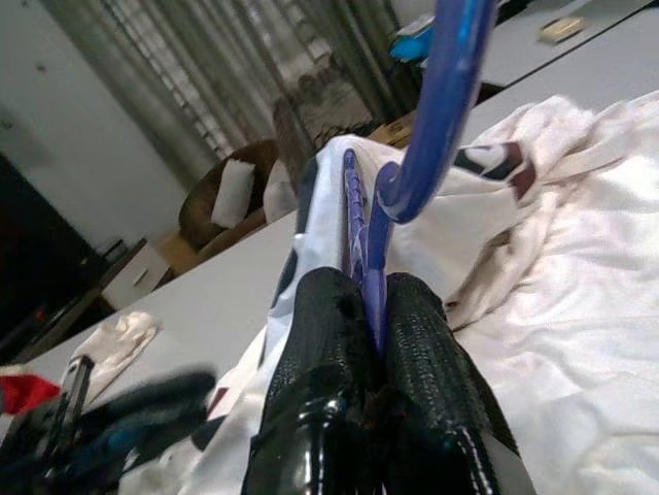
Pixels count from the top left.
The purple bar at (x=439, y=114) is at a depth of 5 cm.
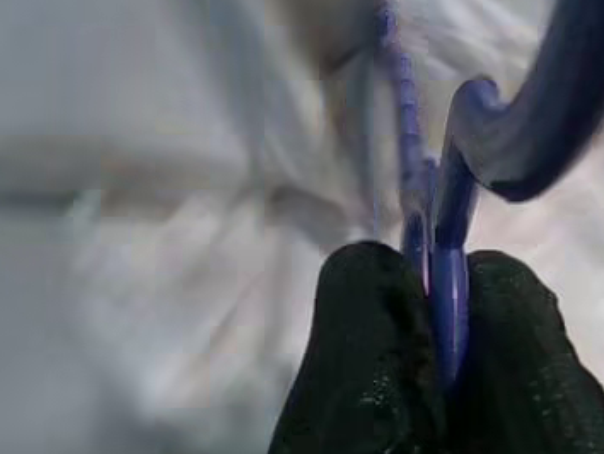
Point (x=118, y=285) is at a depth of 22 cm.
